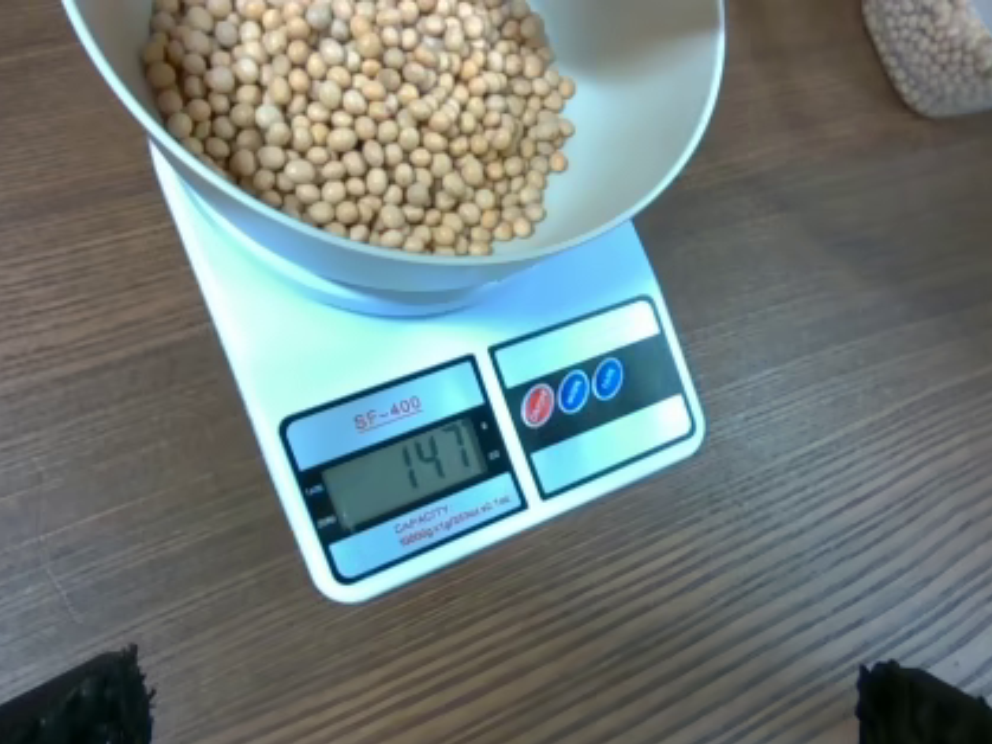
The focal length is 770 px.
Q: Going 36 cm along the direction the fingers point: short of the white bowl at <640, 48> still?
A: Nope.
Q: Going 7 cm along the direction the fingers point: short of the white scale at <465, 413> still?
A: Yep.
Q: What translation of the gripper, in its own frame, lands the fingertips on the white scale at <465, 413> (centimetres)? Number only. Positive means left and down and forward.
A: (1.9, 3.7, 16.3)
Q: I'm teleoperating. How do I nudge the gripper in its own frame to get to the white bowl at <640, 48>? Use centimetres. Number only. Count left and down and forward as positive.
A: (-3.7, -7.4, 19.7)
